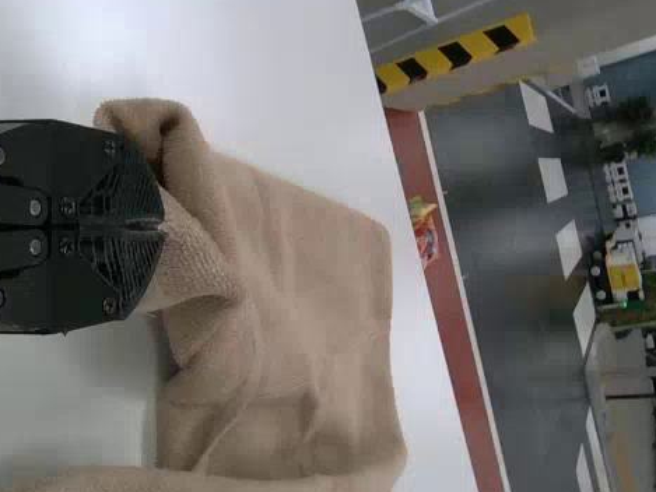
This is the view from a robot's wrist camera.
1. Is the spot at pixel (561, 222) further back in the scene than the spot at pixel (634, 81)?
nope
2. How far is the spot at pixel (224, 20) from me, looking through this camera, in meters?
0.41
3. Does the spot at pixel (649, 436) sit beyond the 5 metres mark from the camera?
yep
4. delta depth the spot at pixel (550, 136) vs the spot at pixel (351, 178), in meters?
6.83
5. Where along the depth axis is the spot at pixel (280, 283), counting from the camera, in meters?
0.38
